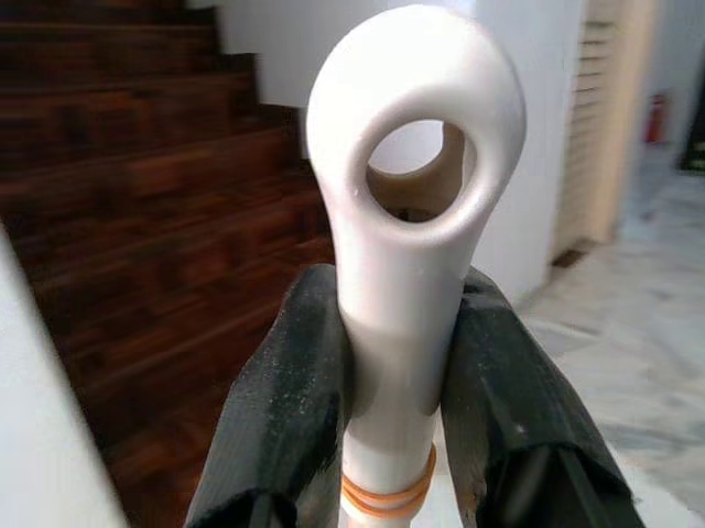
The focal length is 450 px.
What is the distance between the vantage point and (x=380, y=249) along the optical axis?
0.205ft

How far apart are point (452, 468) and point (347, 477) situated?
0.029 metres

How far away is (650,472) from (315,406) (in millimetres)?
1099

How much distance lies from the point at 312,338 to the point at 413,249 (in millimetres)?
20

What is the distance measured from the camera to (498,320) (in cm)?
7.2

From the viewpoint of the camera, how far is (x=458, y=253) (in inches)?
2.54

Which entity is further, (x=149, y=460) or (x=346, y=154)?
(x=149, y=460)

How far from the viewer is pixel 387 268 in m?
0.064

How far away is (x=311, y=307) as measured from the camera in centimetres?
7.4

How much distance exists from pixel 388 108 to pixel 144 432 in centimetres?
90.4

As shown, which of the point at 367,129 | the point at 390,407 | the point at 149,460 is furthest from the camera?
the point at 149,460

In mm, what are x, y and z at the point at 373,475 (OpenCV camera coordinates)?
(4, 44, 93)

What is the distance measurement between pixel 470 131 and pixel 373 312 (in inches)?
1.17

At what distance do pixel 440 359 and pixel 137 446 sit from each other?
0.880 meters

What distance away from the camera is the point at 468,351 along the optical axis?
0.069m

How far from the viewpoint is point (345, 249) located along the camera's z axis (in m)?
0.067

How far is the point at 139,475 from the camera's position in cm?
77.1

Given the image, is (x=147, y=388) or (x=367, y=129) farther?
(x=147, y=388)

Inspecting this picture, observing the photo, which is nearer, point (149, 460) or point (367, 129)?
point (367, 129)

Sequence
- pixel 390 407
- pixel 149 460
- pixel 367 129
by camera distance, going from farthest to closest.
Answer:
1. pixel 149 460
2. pixel 390 407
3. pixel 367 129

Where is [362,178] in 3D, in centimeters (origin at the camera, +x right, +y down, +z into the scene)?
(0.1, -1.2, 6.1)

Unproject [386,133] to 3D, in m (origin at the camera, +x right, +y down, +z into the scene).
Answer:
(0.004, -0.017, 0.059)

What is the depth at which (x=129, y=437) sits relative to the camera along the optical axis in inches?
31.49
